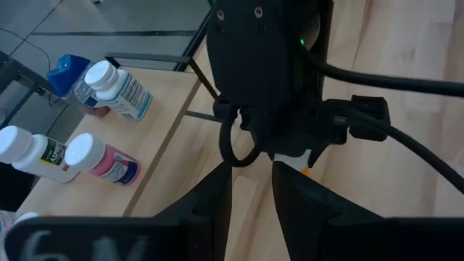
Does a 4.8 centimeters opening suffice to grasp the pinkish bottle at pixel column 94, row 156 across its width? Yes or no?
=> Yes
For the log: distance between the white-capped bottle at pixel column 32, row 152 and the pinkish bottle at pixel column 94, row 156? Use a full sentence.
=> Measured point to point, the white-capped bottle at pixel column 32, row 152 and the pinkish bottle at pixel column 94, row 156 are 11.3 centimeters apart.
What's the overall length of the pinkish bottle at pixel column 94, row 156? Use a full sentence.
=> The true length of the pinkish bottle at pixel column 94, row 156, not its pixel size, is 8.5 centimeters.
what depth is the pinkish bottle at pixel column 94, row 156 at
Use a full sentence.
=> From the viewpoint of this photo, the pinkish bottle at pixel column 94, row 156 is 25.2 centimeters away.
